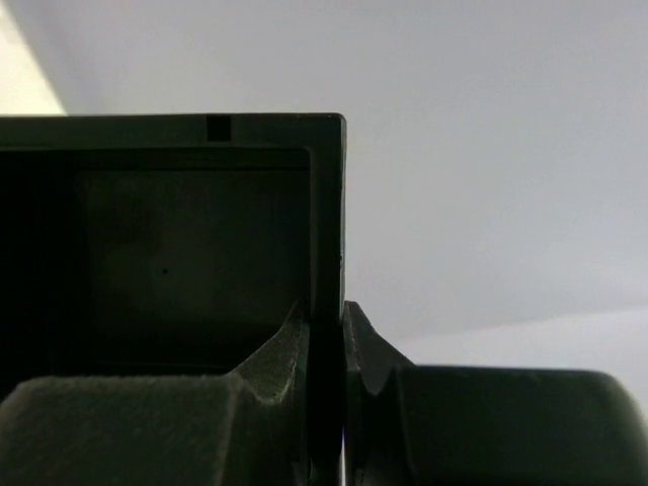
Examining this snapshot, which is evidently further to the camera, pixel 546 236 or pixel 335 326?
pixel 546 236

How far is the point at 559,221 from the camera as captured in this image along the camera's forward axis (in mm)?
435

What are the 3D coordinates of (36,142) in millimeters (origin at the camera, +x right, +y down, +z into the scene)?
(-87, -31, 115)

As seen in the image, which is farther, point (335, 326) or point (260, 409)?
point (335, 326)

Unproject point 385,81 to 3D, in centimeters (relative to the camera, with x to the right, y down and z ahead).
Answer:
(5.4, -17.1, 40.5)

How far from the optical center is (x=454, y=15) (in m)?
0.386

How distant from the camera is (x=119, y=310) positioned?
18.7 centimetres

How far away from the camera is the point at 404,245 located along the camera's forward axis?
0.447 meters

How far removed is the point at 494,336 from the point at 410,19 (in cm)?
36.2

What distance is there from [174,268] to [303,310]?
87 mm

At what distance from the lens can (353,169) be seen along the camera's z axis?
42.9cm

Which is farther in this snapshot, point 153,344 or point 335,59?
point 335,59

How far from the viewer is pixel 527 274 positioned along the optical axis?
17.80 inches

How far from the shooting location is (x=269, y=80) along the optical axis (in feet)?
1.372

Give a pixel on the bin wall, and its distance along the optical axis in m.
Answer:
(327, 203), 0.112 m

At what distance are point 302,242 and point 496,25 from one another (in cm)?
34.9

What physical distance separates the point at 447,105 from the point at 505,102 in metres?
0.060

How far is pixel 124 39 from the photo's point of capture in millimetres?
390
